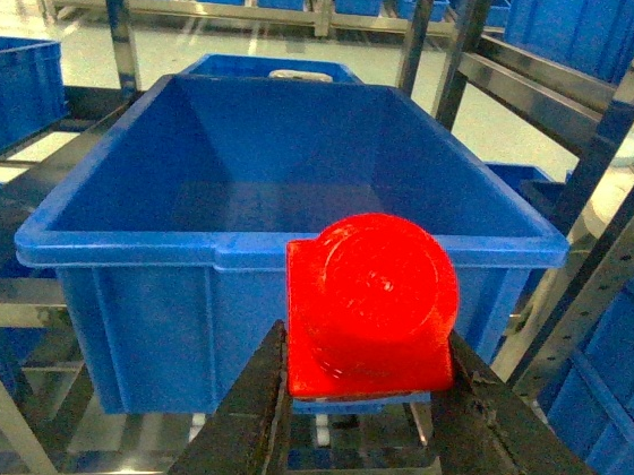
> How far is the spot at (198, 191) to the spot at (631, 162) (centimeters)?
55.5 centimeters
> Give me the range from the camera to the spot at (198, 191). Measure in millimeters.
703 millimeters
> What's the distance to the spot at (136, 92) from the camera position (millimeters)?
1057 millimeters
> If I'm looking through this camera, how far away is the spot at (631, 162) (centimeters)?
40.6 centimeters
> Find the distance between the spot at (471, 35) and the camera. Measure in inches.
38.6 inches
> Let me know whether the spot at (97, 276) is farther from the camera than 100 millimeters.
yes
